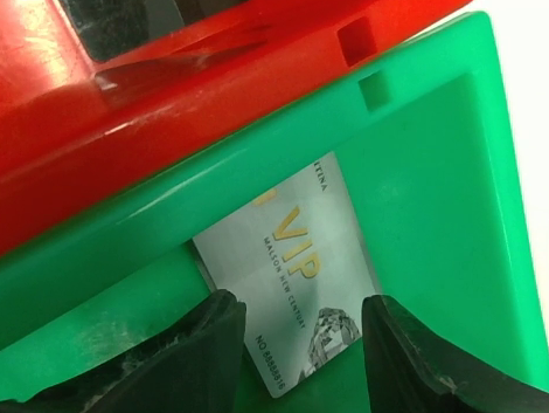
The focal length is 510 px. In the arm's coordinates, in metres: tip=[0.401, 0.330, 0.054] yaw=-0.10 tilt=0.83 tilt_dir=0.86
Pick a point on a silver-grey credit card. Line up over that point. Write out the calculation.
Silver-grey credit card: at (292, 268)
Where the gripper would land: (267, 281)
Gap right in the picture ≈ 0.010 m
Gap up in the picture ≈ 0.003 m
Picture right, in the arm's axes = (cos(yaw), sin(yaw)) = (cos(-0.10), sin(-0.10)) = (0.995, -0.100)
Picture up, in the arm's axes = (-sin(yaw), cos(yaw)) = (0.100, 0.995)
Move = gap right * picture right + gap up * picture up = 0.010 * (0.995, -0.100) + 0.003 * (0.100, 0.995) = (0.010, 0.002) m
Target = tip + move = (0.401, 0.330) + (0.010, 0.002) = (0.411, 0.332) m
Length of the move = sqrt(0.010^2 + 0.002^2) = 0.010 m
Lined up before moving (within 0.02 m)? 0.010 < 0.02, so yes
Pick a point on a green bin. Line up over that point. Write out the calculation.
Green bin: at (450, 195)
Where the gripper would land: (267, 281)
Gap right in the picture ≈ 0.027 m
Gap up in the picture ≈ 0.033 m
Picture right, in the arm's axes = (cos(yaw), sin(yaw)) = (cos(-0.10), sin(-0.10)) = (0.995, -0.100)
Picture up, in the arm's axes = (-sin(yaw), cos(yaw)) = (0.100, 0.995)
Move = gap right * picture right + gap up * picture up = 0.027 * (0.995, -0.100) + 0.033 * (0.100, 0.995) = (0.030, 0.030) m
Target = tip + move = (0.401, 0.330) + (0.030, 0.030) = (0.431, 0.360) m
Length of the move = sqrt(0.030^2 + 0.030^2) = 0.042 m
Lined up before moving (within 0.02 m)? 0.042 >= 0.02, so no
